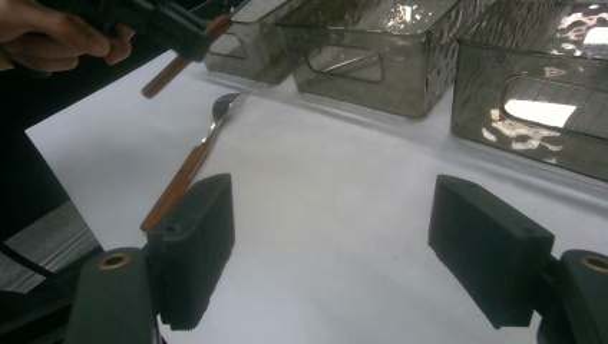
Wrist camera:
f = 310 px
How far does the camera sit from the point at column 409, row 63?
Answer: 23.5 centimetres.
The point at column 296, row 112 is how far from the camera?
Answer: 32.4 centimetres.
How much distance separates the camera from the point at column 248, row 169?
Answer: 27.9 centimetres.
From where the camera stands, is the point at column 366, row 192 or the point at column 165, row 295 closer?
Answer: The point at column 165, row 295.
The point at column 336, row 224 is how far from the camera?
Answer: 21.8 centimetres.
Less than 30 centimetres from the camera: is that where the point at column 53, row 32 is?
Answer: Yep.
